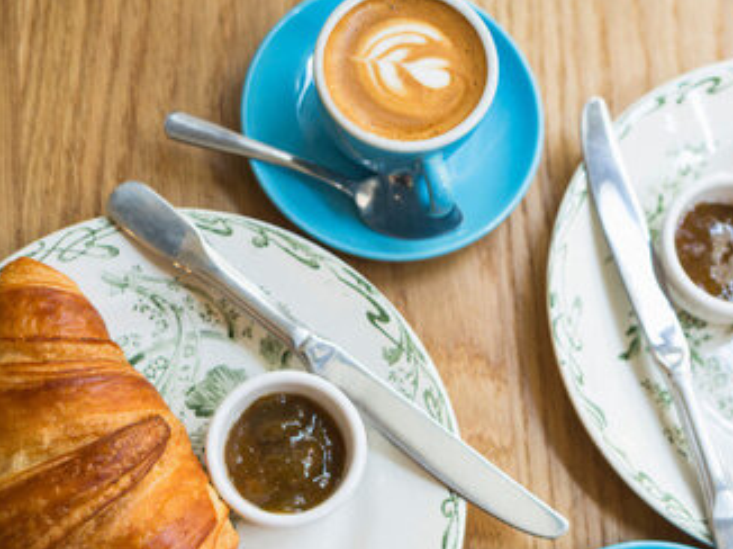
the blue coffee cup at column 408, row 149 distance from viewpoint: 58.5cm
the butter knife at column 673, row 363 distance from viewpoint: 61.9cm
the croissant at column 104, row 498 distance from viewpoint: 53.4cm
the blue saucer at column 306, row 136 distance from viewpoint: 62.3cm
